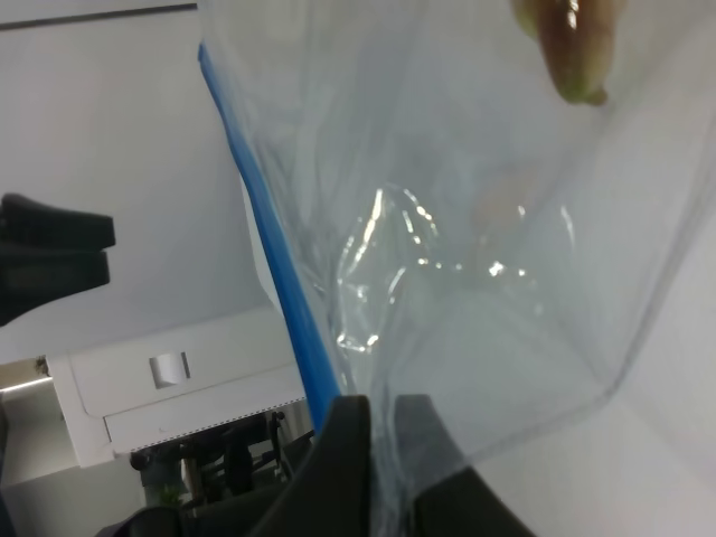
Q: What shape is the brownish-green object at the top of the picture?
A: Rounded and elongated, tapering to a small tip
Q: What distance is the spot at 606,377 from the camera at? Reply in plain English.
A: Somewhere near 24.7cm.
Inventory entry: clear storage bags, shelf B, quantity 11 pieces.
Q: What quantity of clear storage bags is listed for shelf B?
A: 11 pieces
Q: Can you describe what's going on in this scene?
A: A clear plastic bag with a blue strip along one edge hangs in front of the camera, with dark gripper fingers at the bottom. A shiny brownish-green object shows at the top, against a pale surface. Off to the left are white equipment and another dark, claw-like part.
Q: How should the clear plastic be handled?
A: Grip it gently by an edge and avoid pulling hard, since thin plastic can stretch or tear.
